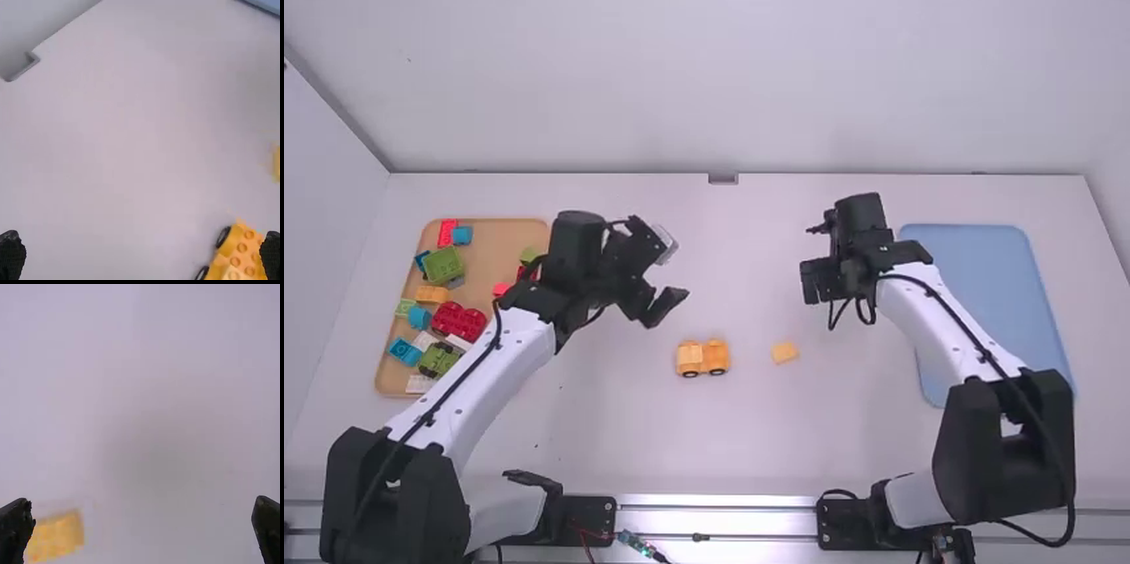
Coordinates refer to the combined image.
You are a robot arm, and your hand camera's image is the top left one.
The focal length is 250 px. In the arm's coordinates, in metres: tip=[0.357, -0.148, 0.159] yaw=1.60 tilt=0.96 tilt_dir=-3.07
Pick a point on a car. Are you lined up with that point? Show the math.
Car: at (236, 261)
Where the gripper would land if it went straight down: (152, 275)
Error right in the picture ≈ 0.084 m
Error up in the picture ≈ 0.011 m
Picture right, in the arm's axes = (cos(yaw), sin(yaw)) = (cos(1.60), sin(1.60)) = (-0.029, 1.000)
Picture up, in the arm's axes = (-sin(yaw), cos(yaw)) = (-1.000, -0.029)
Move = error right × picture right + error up × picture up = 0.084 × (-0.029, 1.000) + 0.011 × (-1.000, -0.029) = (-0.013, 0.084) m
Goal = tip + move = (0.357, -0.148) + (-0.013, 0.084) = (0.344, -0.064) m
Length of the move = √((-0.013)² + 0.084²) = 0.085 m
Lined up (within 0.02 m)? 0.085 ≥ 0.02, so no
